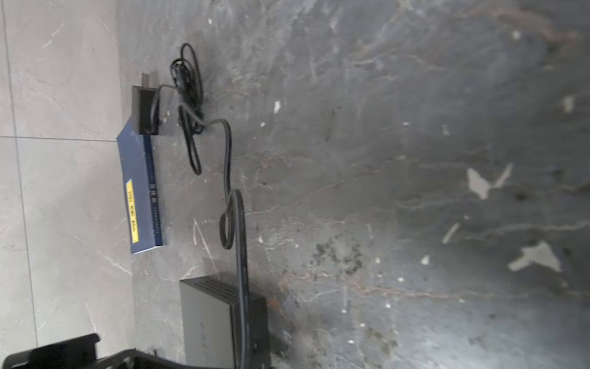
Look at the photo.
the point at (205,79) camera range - 10.4 in
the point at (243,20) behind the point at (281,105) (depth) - 1.2 in
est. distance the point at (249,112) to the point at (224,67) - 2.0 in
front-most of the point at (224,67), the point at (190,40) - the point at (224,67)
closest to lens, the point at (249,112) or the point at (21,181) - the point at (249,112)
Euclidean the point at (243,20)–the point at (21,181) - 22.5 in
